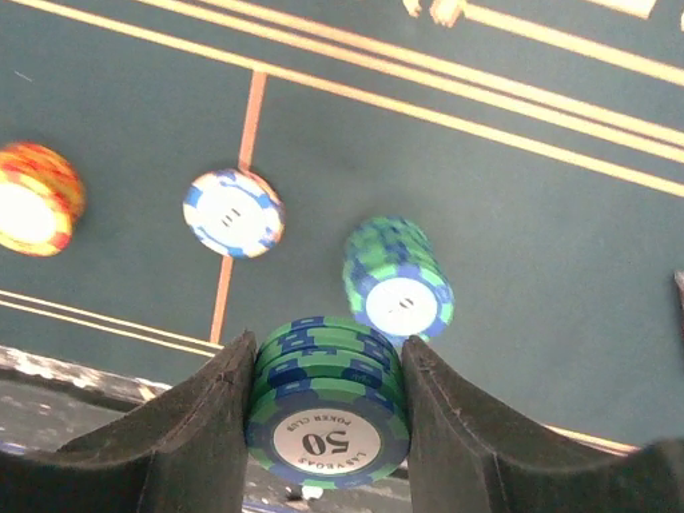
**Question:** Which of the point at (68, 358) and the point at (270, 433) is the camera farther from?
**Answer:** The point at (68, 358).

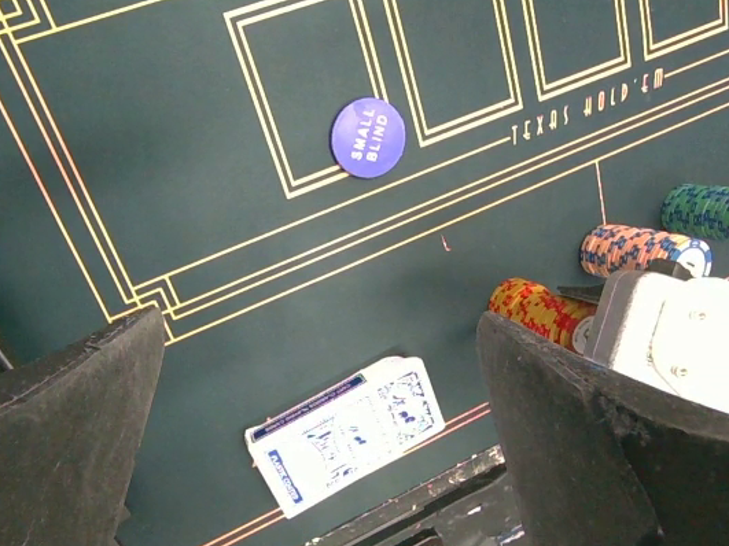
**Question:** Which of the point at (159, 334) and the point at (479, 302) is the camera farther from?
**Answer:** The point at (479, 302).

